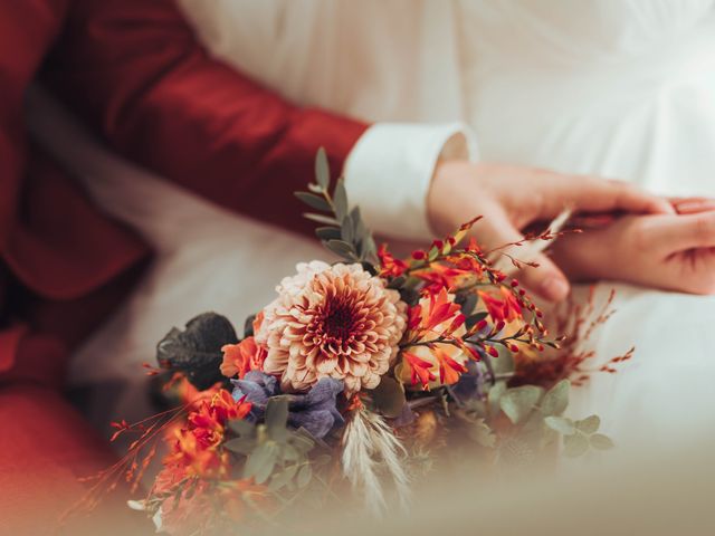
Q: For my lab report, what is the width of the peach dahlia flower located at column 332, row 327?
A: Something like 0.085 m.
